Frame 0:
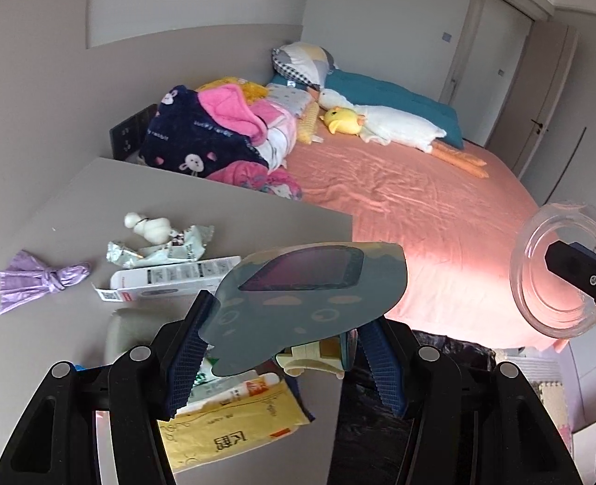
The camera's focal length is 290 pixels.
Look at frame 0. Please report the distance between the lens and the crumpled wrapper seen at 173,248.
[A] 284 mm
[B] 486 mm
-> A
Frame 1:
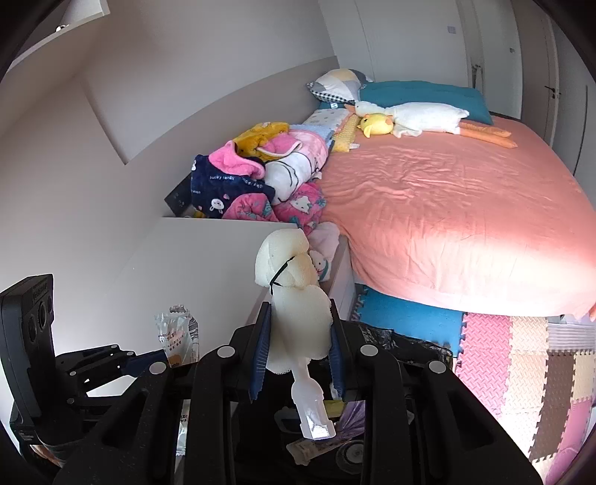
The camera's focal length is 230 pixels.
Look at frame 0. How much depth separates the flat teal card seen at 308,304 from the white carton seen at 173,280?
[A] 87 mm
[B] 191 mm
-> B
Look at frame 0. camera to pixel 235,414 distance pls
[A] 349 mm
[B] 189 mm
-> B
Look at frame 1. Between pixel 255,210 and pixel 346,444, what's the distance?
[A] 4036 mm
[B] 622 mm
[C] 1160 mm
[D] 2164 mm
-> B
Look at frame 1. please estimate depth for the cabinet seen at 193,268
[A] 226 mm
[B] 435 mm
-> B
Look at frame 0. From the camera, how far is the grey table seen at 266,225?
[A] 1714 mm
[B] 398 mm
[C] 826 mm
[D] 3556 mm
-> B
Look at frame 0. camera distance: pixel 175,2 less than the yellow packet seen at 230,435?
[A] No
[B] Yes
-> A
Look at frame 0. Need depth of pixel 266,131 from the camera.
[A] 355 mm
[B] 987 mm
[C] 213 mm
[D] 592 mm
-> D
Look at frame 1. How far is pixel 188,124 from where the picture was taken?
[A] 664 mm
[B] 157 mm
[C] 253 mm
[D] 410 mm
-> A
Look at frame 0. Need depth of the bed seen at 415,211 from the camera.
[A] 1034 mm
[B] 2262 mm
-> A
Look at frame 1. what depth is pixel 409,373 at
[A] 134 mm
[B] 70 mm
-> B
